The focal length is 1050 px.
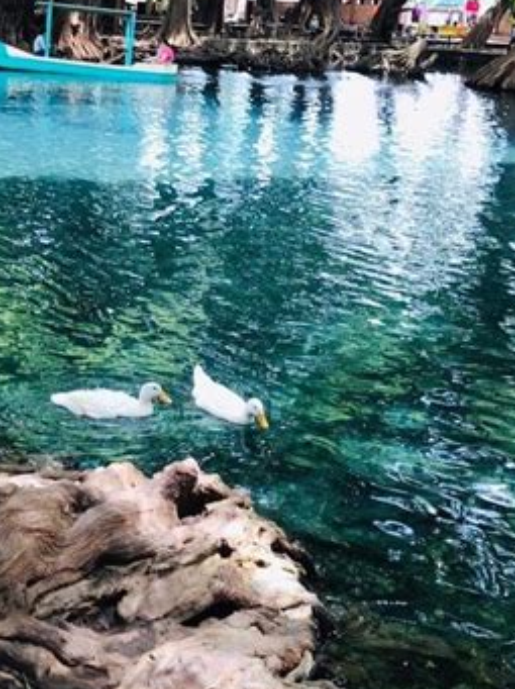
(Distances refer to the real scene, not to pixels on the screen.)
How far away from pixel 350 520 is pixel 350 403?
2.03 metres

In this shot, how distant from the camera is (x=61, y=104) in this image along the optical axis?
26.4 meters

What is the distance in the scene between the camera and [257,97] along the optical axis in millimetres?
30945

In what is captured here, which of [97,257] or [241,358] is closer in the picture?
[241,358]

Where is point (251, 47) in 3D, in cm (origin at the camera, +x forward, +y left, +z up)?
(4314, 23, 1238)

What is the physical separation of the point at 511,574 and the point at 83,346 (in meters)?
4.51

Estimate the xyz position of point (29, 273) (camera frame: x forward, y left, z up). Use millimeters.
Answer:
(11524, 2533, 781)

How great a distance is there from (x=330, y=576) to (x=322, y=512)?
0.83 meters

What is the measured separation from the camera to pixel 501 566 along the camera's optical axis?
20.7ft

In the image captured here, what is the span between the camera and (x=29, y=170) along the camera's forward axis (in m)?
17.3

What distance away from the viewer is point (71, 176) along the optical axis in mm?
17033

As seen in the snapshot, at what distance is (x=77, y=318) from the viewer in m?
10.1

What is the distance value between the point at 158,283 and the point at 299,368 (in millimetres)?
2781

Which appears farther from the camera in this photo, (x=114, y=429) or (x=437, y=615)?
(x=114, y=429)

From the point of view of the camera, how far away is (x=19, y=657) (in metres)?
3.84

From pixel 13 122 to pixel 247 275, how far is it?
12.4m

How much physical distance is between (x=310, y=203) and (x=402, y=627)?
446 inches

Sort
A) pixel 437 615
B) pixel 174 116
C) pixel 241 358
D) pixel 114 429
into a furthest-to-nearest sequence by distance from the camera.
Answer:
pixel 174 116
pixel 241 358
pixel 114 429
pixel 437 615

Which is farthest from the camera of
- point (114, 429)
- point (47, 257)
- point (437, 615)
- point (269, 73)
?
point (269, 73)

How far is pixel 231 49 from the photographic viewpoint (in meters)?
43.1

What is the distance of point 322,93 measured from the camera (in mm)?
33691

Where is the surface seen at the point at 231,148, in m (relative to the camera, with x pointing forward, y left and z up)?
(21.02, 0.52, 3.95)

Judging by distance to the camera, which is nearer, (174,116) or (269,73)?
(174,116)
